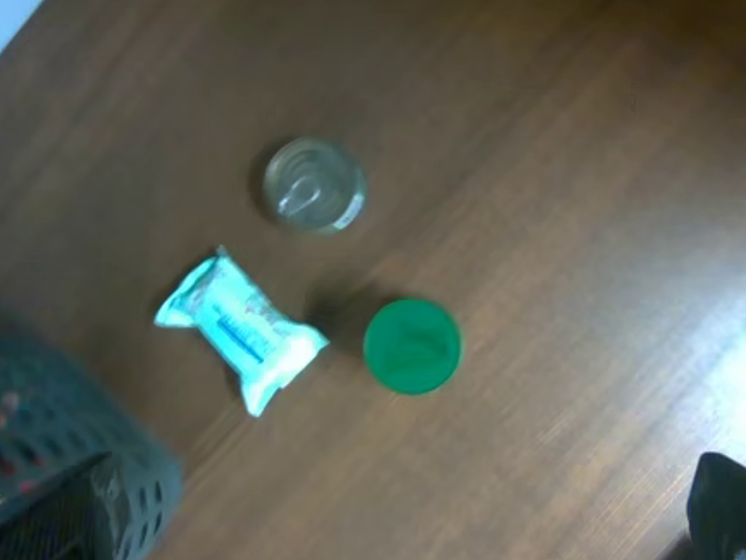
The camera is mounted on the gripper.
Which way is the package from the gripper, left or right? Tell me briefly. -> left
Along the gripper's pointing direction, would the package lie beyond a 10cm advance? -> Yes
